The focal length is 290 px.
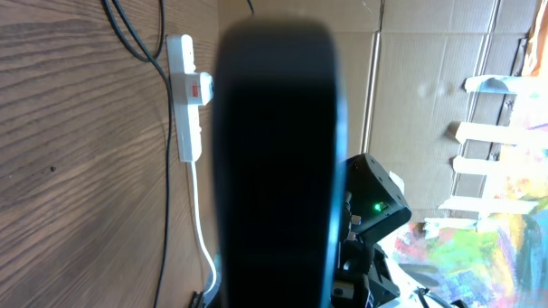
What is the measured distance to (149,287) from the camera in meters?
0.392

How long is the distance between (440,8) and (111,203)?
2.960 ft

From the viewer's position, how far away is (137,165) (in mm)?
357

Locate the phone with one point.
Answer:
(275, 165)

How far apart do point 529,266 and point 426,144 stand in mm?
685

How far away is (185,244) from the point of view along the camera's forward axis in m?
0.542

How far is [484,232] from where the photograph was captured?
1045mm

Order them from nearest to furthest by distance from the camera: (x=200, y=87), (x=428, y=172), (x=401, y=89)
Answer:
1. (x=200, y=87)
2. (x=401, y=89)
3. (x=428, y=172)

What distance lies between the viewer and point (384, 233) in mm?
268

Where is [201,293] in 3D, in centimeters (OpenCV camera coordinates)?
(-1.7, 3.2, 6.8)

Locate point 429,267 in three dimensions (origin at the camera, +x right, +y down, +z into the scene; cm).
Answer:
(59.6, 43.5, 110.6)

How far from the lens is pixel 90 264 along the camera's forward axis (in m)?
0.269

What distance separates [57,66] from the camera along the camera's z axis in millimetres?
226

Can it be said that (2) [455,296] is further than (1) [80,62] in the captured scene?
Yes

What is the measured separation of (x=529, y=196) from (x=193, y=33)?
1173 millimetres

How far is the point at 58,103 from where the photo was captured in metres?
0.228

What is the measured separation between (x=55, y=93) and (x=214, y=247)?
63.1cm

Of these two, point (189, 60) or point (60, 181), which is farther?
point (189, 60)
